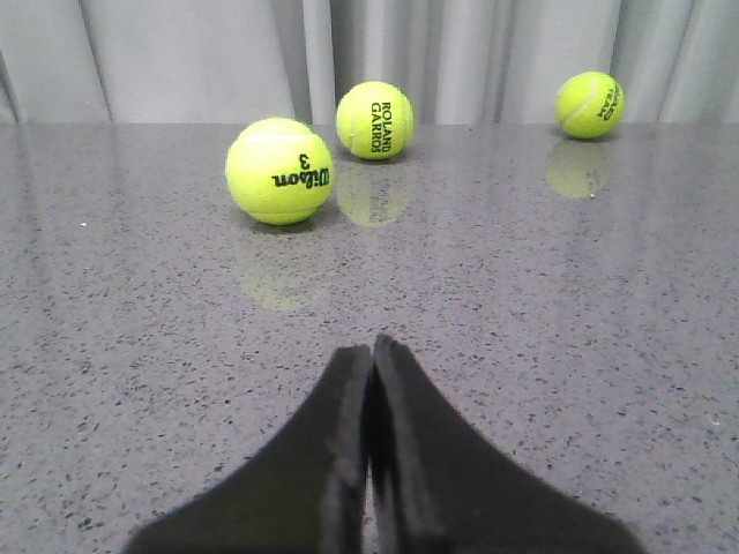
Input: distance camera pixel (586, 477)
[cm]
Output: approximately 19.3 centimeters
